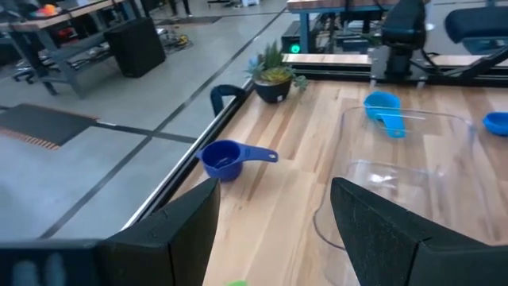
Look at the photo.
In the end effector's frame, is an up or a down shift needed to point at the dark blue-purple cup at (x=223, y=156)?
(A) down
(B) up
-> A
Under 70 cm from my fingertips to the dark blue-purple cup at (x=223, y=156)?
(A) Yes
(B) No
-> A
